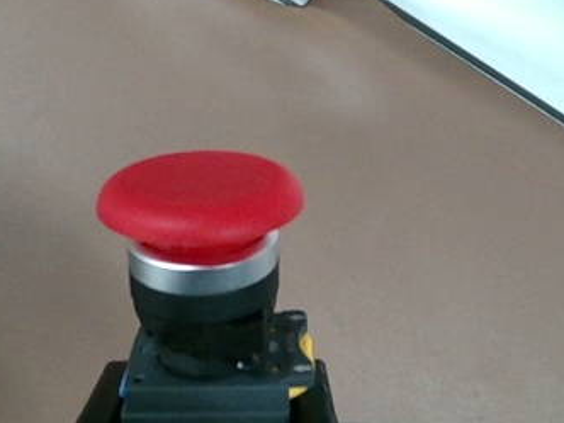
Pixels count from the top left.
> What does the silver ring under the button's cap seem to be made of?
Metal, or metal-look plastic
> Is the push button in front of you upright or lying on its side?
Upright
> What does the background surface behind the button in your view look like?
A plain, smooth brownish surface
> Say how far the red button near (199, 209) is from the point at (262, 82). In millimeters, please.
368
> Tell me the distance from the camera to the red button near (199, 209). In millimeters, please.
123
